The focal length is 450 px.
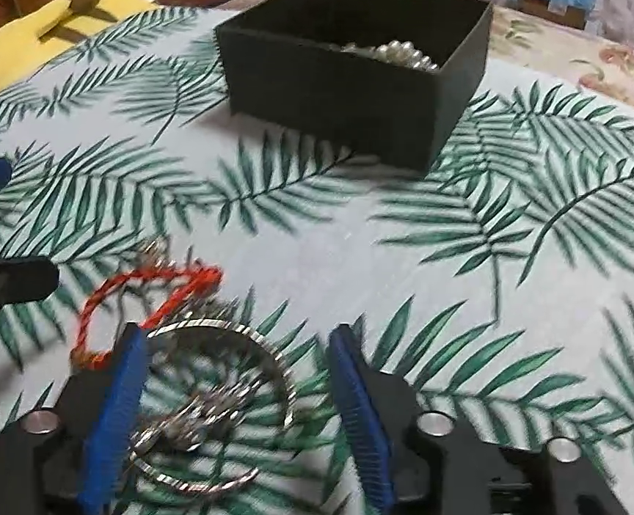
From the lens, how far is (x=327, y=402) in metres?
0.15

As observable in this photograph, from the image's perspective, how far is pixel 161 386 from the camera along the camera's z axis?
14.9 cm

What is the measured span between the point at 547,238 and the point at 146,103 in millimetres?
256

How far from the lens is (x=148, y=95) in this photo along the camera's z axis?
28.4 cm

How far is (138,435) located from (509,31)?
1.24 meters

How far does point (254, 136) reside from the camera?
0.24 meters

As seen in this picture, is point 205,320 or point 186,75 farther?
point 186,75

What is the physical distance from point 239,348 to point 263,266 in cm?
3.9

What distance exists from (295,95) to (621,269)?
0.608ft

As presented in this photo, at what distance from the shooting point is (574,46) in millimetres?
984

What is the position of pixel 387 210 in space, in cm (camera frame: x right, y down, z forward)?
(3.2, -2.1, 20.3)

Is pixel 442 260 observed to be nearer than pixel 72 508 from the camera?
No

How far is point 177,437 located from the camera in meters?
0.13

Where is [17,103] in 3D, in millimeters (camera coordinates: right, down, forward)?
(-245, -127, 299)

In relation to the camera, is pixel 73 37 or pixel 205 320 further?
pixel 73 37

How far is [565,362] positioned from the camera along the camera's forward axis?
15.0cm

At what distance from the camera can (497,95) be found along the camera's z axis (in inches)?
10.56
